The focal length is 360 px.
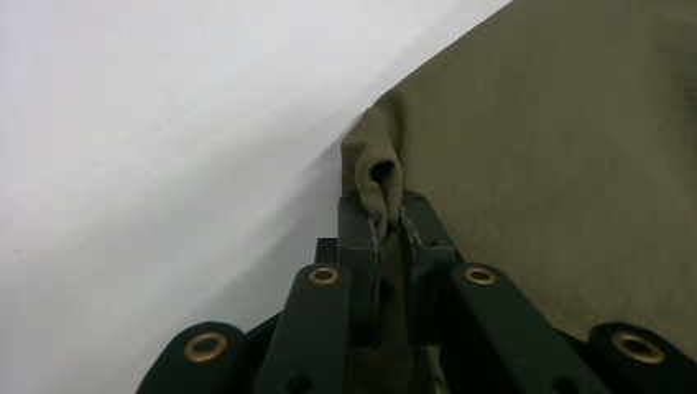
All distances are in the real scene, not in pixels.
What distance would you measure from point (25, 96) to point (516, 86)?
179mm

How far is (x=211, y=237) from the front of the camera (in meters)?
0.112

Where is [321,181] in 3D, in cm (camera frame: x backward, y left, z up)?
(-12.3, 0.9, 0.5)

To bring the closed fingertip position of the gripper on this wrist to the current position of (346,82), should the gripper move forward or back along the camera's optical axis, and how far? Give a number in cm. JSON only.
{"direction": "forward", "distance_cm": 2.7}

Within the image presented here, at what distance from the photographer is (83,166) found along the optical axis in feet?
0.384

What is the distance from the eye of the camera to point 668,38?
15.5 cm

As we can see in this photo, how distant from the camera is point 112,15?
144mm

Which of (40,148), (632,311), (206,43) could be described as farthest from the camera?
(206,43)

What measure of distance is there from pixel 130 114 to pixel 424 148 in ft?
0.341

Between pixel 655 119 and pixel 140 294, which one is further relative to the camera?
pixel 655 119

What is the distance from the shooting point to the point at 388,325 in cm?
8.4

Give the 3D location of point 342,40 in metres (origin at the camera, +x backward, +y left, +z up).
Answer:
(-0.150, 0.002, 0.066)

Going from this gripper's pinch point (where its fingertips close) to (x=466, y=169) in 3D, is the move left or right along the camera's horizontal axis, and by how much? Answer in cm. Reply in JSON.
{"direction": "right", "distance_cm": 2.8}

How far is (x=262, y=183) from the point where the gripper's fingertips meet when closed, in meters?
0.041

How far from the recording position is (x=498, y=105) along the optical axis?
130 millimetres

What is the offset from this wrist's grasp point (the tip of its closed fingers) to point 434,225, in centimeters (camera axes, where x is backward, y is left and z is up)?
(3.0, -1.1, 0.1)

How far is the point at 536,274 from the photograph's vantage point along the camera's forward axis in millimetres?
98

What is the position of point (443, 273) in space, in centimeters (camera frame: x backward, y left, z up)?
(-7.6, -2.0, -1.6)

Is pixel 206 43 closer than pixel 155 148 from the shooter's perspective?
No

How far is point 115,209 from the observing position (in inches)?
4.43

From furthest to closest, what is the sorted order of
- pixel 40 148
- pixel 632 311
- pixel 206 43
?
pixel 206 43 > pixel 40 148 > pixel 632 311

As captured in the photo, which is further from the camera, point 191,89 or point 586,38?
point 586,38

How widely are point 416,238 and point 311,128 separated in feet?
0.226

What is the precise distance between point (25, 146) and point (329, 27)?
4.69 inches

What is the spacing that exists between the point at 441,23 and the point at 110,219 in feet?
0.498

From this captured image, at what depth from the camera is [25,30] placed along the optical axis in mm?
136

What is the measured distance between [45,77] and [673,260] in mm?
216
